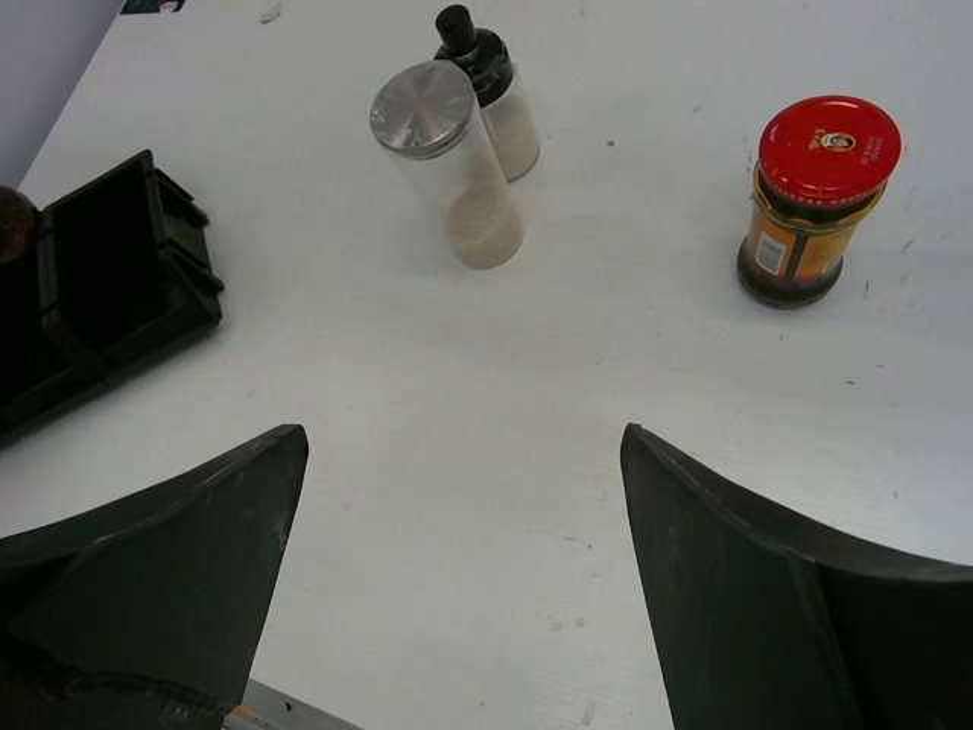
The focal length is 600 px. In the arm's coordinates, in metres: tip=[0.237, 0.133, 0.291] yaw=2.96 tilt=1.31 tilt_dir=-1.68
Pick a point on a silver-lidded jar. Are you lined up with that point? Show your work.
Silver-lidded jar: at (427, 122)
Spot straight below the gripper: (597, 560)
Error right in the image ~ -0.065 m
Error up in the image ~ 0.240 m
Image right, in the arm's axes = (cos(yaw), sin(yaw)) = (cos(2.96), sin(2.96)) = (-0.984, 0.181)
Image up, in the arm's axes = (-sin(yaw), cos(yaw)) = (-0.181, -0.984)
Move = error right * image right + error up * image up = -0.065 * (-0.984, 0.181) + 0.240 * (-0.181, -0.984) = (0.021, -0.248) m
Goal = tip + move = (0.237, 0.133) + (0.021, -0.248) = (0.258, -0.115) m
Length of the move = sqrt(0.021**2 + (-0.248)**2) = 0.249 m
Lined up (within 0.02 m)? 0.249 >= 0.02, so no
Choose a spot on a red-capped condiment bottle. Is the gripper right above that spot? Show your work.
Red-capped condiment bottle: at (829, 148)
Spot straight below the gripper: (597, 560)
Error right in the image ~ 0.149 m
Error up in the image ~ 0.184 m
Image right, in the arm's axes = (cos(yaw), sin(yaw)) = (cos(2.96), sin(2.96)) = (-0.984, 0.181)
Image up, in the arm's axes = (-sin(yaw), cos(yaw)) = (-0.181, -0.984)
Move = error right * image right + error up * image up = 0.149 * (-0.984, 0.181) + 0.184 * (-0.181, -0.984) = (-0.180, -0.154) m
Goal = tip + move = (0.237, 0.133) + (-0.180, -0.154) = (0.057, -0.021) m
Length of the move = sqrt((-0.180)**2 + (-0.154)**2) = 0.237 m
Lined up (within 0.02 m)? 0.237 >= 0.02, so no
